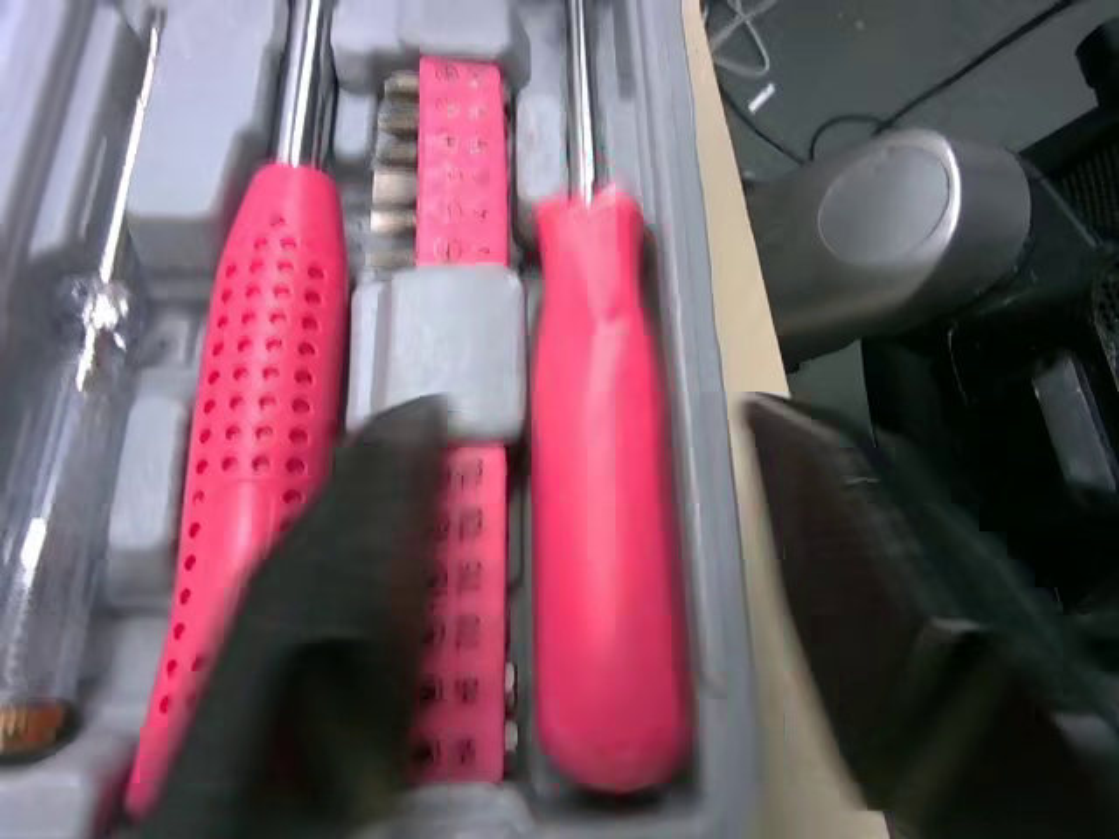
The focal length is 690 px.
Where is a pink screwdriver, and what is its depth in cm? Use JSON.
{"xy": [605, 577], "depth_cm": 8.7}
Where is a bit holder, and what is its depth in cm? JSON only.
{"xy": [460, 212], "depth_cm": 11.9}
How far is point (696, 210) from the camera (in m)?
0.117
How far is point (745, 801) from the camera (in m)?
0.083
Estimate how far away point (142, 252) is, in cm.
11.5
